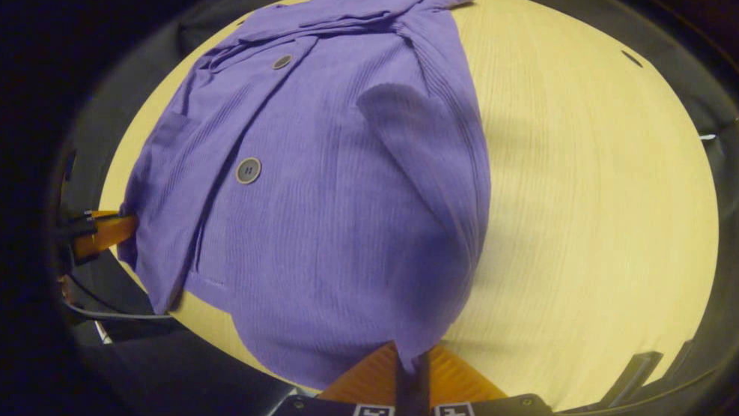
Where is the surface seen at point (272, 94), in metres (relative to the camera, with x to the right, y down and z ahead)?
(-0.089, -0.114, 0.179)

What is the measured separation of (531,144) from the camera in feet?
0.440

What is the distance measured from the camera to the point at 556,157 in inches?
5.04

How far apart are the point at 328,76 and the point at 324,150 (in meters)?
0.084

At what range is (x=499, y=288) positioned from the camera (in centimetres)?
11.8

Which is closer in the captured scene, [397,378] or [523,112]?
[397,378]

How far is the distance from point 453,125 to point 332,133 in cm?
7.6

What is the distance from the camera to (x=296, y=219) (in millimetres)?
144

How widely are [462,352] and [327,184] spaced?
0.470ft

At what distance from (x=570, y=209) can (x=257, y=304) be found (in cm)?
22.3

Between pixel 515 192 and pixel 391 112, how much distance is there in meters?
0.094

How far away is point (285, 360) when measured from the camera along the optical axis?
132 millimetres

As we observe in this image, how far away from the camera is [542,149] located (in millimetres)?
132

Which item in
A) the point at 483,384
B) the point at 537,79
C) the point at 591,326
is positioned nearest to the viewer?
the point at 483,384

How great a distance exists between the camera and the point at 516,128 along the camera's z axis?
139 mm

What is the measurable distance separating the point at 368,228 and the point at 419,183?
0.040 metres

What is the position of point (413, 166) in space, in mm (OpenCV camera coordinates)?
(24, -26, 130)

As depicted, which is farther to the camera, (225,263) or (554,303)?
(225,263)

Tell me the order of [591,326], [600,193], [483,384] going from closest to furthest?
1. [483,384]
2. [591,326]
3. [600,193]

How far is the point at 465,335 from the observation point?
115mm

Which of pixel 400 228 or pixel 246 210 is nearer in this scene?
pixel 400 228

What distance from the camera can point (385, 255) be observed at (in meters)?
0.128

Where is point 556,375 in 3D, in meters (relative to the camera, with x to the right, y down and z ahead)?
(0.127, 0.131, 0.089)
